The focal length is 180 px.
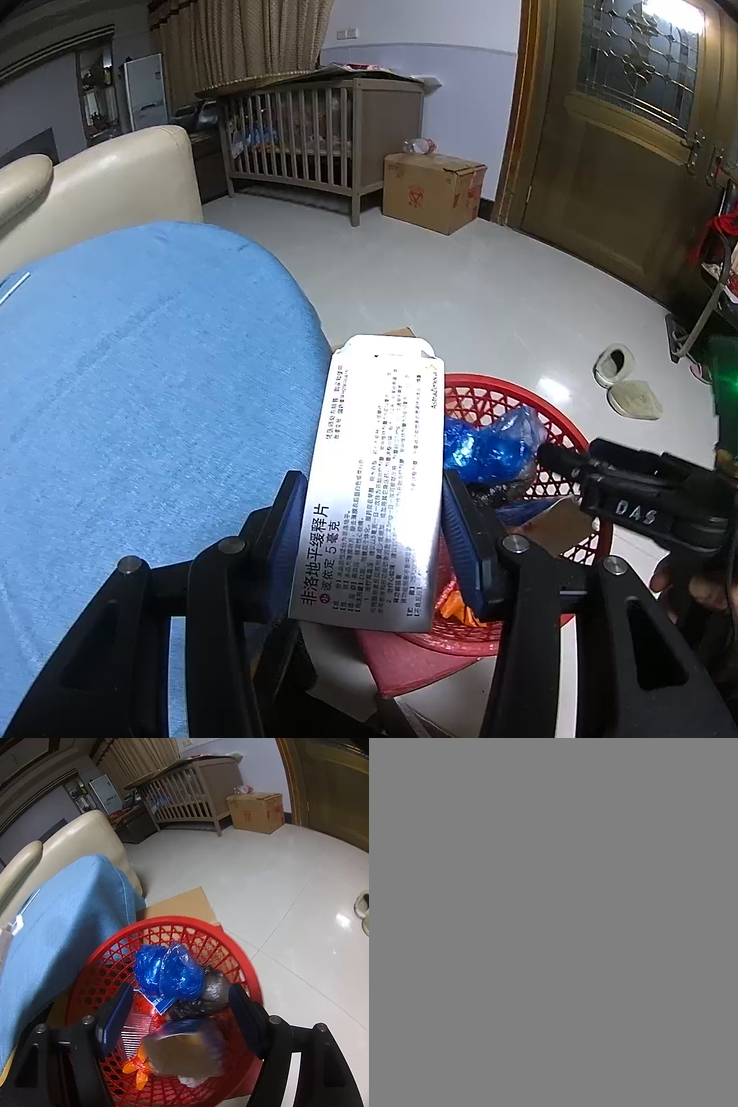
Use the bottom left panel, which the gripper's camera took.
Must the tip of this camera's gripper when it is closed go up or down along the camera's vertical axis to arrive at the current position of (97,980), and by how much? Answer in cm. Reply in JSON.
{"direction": "down", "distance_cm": 3.9}

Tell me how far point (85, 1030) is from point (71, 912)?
268 millimetres

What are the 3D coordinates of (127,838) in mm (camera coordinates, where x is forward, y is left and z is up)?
(2454, 881, 1363)

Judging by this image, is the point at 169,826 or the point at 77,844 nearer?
the point at 77,844

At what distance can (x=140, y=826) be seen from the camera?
2318 millimetres

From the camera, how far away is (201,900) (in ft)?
1.40

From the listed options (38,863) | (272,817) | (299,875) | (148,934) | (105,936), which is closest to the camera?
(148,934)

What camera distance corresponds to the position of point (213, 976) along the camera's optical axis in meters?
0.20

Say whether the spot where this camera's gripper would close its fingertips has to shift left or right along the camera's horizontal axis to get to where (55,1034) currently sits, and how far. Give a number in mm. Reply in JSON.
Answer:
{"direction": "left", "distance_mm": 62}

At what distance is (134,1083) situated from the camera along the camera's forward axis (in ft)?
0.51

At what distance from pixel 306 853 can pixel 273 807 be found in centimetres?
60.0

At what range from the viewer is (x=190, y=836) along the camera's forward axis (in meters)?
1.90

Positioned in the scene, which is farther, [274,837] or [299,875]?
[274,837]

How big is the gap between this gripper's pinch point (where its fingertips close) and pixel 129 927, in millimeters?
140

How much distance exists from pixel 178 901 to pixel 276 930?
59.2 centimetres

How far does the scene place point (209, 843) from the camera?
63.56 inches

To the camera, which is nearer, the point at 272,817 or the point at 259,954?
the point at 259,954

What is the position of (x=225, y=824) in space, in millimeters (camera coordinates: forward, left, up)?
(1773, -482, 1143)

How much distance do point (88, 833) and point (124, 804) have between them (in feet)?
11.40

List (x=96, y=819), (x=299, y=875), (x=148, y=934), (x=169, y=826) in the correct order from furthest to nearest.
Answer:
(x=169, y=826) → (x=299, y=875) → (x=96, y=819) → (x=148, y=934)

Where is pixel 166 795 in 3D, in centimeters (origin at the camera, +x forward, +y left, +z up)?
(169.6, 19.5, 154.3)

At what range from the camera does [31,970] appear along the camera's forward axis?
20.9 cm

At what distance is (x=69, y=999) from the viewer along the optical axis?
190 millimetres

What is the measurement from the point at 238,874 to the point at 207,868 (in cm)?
27.0

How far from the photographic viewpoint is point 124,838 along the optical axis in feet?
8.33

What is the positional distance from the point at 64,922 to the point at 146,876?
1.42 meters

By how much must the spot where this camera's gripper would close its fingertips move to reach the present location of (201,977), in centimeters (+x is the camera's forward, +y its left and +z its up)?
(5.9, -2.2, -1.2)
